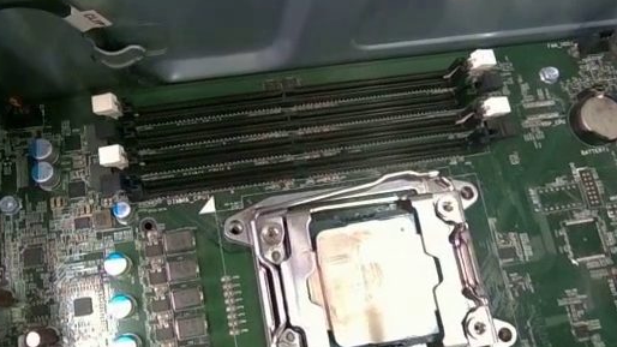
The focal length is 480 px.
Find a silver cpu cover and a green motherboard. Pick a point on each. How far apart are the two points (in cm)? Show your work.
Silver cpu cover: pixel (366, 267), depth: about 17.4 cm
Green motherboard: pixel (553, 217), depth: about 19.3 cm
Offset across the image: about 8.3 cm
Depth offset = 19.3 - 17.4 = 1.9 cm
Distance = sqrt(offset across the image^2 + depth offset^2) = sqrt(8.3^2 + 1.9^2) = 8.5 cm
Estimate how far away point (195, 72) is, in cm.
19.4
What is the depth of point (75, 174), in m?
0.182
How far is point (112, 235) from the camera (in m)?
0.178
